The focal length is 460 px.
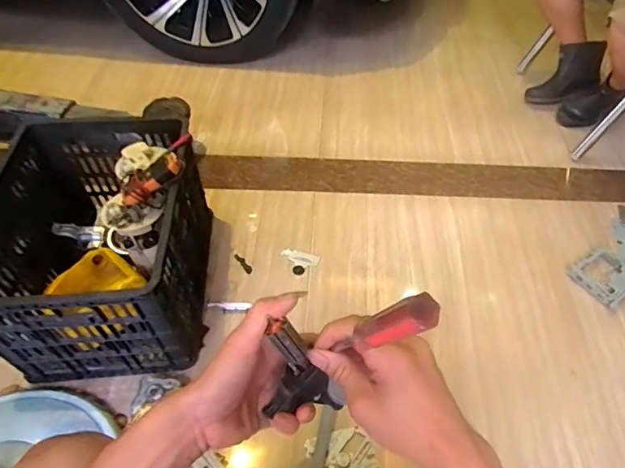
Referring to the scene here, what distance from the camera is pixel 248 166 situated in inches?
56.17

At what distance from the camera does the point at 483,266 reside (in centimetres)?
109.6

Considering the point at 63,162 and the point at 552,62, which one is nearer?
the point at 63,162

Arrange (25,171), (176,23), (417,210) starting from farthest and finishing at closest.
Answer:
(176,23) → (417,210) → (25,171)

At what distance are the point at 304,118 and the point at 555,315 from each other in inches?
39.51

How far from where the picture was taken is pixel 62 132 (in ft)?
3.610

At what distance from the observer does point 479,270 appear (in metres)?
1.085

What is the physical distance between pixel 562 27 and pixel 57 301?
1.617 metres

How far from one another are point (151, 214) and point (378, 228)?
1.823ft

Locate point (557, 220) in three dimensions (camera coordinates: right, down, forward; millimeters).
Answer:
(682, -37, 1211)

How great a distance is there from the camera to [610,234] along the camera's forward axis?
116.2 cm

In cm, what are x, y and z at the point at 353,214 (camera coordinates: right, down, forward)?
(11.6, -4.8, 125.5)

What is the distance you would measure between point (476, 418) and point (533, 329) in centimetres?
25.1

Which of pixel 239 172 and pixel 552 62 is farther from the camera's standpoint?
pixel 552 62

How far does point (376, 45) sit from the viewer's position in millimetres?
1947

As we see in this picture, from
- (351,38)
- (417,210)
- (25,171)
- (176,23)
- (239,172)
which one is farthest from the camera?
(351,38)

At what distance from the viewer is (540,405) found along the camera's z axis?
2.750ft

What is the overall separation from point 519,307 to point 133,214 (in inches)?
33.09

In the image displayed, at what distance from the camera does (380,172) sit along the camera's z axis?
1.385 meters

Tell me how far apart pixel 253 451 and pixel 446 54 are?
163.3cm

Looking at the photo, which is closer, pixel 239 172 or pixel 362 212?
pixel 362 212

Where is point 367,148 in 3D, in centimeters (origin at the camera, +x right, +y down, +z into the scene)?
(18.1, -26.3, 146.2)

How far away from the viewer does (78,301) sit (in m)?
0.751
